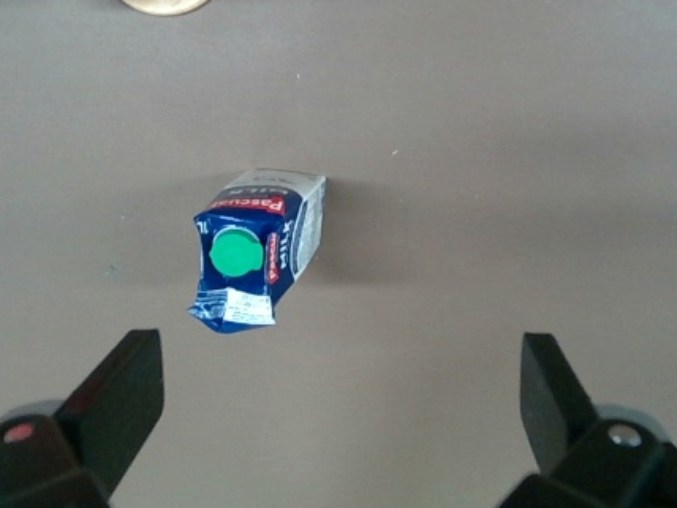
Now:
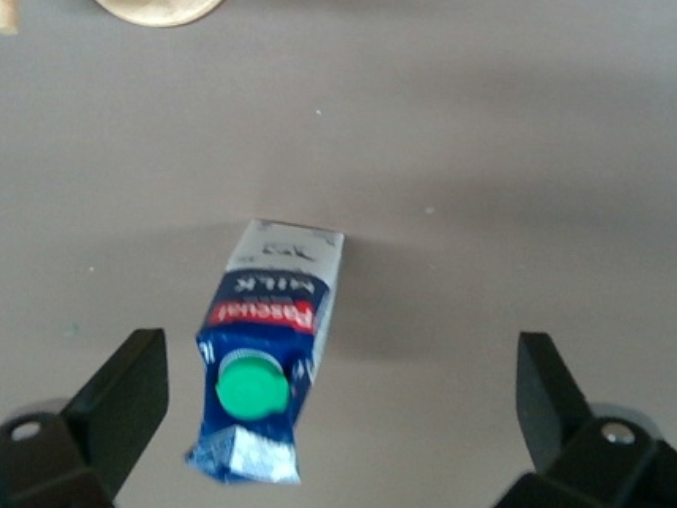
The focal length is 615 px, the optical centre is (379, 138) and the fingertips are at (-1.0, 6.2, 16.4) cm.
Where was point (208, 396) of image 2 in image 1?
[204, 260]
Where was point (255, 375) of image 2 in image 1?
[238, 241]
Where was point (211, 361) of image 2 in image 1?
[206, 233]
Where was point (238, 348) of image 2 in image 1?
[226, 225]
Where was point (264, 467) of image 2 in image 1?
[250, 316]
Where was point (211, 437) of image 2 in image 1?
[207, 294]
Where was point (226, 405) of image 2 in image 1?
[217, 266]
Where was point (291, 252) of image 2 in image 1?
[276, 179]
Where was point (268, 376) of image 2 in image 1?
[248, 242]
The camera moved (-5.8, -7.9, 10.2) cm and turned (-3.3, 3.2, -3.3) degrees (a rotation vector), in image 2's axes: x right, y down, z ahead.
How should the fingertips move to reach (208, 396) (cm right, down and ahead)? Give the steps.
In image 1: (204, 260)
Lens distortion: small
Corrected for the turn = (204, 260) rotated by (3.3, -3.2, 3.3) degrees = (162, 214)
Shift in y = 214 - 396 = -182 px
Pixels from centre = 214 - 138 = 76 px
Depth = (focal length × move down - pixels from centre × move ahead) / shift = (615 × (-7.9) - 76 × 10.2) / (-182) = (-4858.5 - 775.2) / (-182) = -5633.7 / (-182) = 31.0 cm
Right of the camera = (x - centre x) × depth / focal length = (208 - 379) × 31.0 / 615 = -8.6 cm
Down from the camera = (y - centre y) × depth / focal length = (396 - 138) × 31.0 / 615 = 13.0 cm
Offset = (right, down, depth) - fingertips = (-8.6, 13.0, 31.0) - (-1.0, 6.2, 16.4) = (-7.6, 6.8, 14.6) cm
Between the fingers? no
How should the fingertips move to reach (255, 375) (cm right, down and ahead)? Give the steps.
In image 1: (238, 241)
Lens distortion: small
Corrected for the turn = (238, 241) rotated by (3.3, -3.2, 3.3) degrees = (198, 197)
Shift in y = 197 - 375 = -178 px
Pixels from centre = 197 - 138 = 59 px
Depth = (focal length × move down - pixels from centre × move ahead) / shift = (615 × (-7.9) - 59 × 10.2) / (-178) = (-4858.5 - 601.8) / (-178) = -5460.3 / (-178) = 30.7 cm
Right of the camera = (x - centre x) × depth / focal length = (255 - 379) × 30.7 / 615 = -6.2 cm
Down from the camera = (y - centre y) × depth / focal length = (375 - 138) × 30.7 / 615 = 11.8 cm
Offset = (right, down, depth) - fingertips = (-6.2, 11.8, 30.7) - (-1.0, 6.2, 16.4) = (-5.2, 5.6, 14.3) cm
Between the fingers? no
